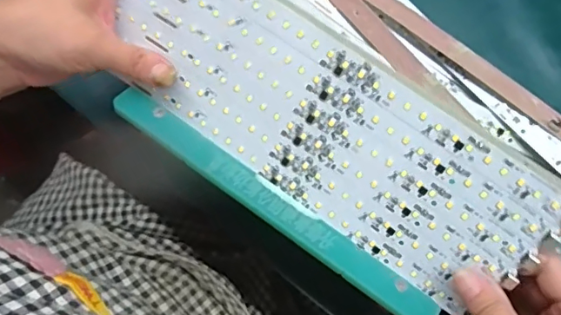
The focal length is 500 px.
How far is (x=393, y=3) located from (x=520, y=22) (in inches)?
4.16

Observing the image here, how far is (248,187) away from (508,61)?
235 millimetres

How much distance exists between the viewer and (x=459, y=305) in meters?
0.294

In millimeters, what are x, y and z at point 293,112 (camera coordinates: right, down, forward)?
(8, -27, 295)

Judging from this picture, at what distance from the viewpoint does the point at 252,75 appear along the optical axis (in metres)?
0.297

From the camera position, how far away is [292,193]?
0.316 m

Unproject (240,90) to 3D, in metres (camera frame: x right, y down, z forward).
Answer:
(-0.024, -0.041, 0.305)

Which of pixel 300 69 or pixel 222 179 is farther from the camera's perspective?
pixel 222 179

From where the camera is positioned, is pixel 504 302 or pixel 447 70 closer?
pixel 504 302

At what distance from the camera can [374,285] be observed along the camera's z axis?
0.301 metres

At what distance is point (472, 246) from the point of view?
27.6 centimetres

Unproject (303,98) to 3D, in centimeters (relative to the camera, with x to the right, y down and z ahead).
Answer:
(1.4, -3.4, 28.8)

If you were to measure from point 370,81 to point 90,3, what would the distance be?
0.562ft

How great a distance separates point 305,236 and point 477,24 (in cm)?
23.4

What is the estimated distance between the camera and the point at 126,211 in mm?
488

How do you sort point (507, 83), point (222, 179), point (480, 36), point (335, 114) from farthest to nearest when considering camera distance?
point (480, 36), point (507, 83), point (222, 179), point (335, 114)

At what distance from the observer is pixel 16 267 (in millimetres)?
268

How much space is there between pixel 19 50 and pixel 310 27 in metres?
0.164

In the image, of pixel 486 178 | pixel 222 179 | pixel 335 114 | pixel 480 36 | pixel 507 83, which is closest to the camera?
pixel 486 178

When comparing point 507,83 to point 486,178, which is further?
point 507,83

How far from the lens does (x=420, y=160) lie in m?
0.271

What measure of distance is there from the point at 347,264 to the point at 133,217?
0.833 feet

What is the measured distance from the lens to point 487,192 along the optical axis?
26.0 cm
